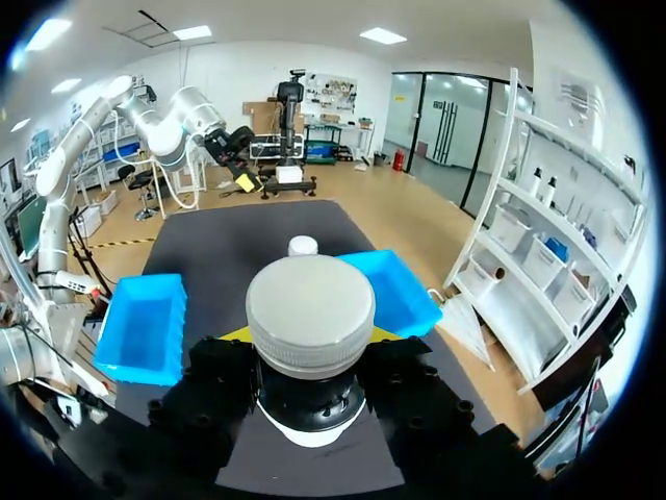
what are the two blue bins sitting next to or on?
they're at the left and right sides of the dark tabletop.
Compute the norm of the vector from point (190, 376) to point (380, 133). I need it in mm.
5341 mm
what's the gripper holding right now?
a dark bottle with a whitish lid
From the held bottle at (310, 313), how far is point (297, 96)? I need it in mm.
2626 mm
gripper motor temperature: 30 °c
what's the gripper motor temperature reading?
30 °c
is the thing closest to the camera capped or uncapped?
it's capped, with a whitish ridged lid on top.
